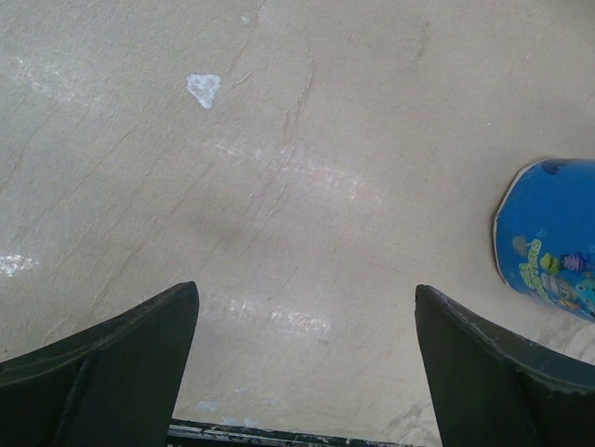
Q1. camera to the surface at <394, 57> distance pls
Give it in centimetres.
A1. 24.0 centimetres.

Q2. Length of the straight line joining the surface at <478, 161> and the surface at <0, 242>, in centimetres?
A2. Somewhere around 28.1 centimetres.

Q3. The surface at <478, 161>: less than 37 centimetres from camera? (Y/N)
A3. Y

